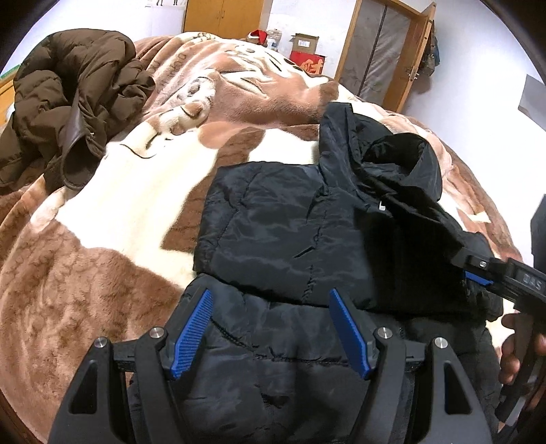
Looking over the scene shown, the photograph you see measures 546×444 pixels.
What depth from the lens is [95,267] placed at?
18.6cm

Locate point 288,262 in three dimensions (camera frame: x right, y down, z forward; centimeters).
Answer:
(1.8, 2.6, 19.6)

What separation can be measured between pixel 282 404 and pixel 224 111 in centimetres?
53.2

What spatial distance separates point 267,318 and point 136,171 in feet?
0.973

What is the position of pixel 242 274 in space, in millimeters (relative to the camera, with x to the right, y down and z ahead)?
(-25, 36, 187)

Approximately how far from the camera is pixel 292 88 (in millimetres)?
446

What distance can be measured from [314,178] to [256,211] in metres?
0.128

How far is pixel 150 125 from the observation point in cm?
33.0

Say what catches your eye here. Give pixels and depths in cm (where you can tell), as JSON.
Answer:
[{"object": "wooden wardrobe", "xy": [222, 15]}, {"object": "crumpled brown jacket", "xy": [71, 102]}, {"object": "black puffer jacket", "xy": [300, 239], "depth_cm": 21.1}, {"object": "door", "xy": [382, 51]}]

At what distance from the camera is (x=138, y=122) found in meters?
0.381

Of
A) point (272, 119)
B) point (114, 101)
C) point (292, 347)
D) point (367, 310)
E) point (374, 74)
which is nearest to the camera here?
point (292, 347)

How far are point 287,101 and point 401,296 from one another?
1.520 feet

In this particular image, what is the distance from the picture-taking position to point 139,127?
1.034ft

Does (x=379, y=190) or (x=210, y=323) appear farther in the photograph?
(x=379, y=190)

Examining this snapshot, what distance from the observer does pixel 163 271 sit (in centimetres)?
20.7

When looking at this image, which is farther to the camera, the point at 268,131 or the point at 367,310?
the point at 268,131

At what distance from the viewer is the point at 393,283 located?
0.631ft

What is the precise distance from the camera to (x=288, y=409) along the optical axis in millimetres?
115
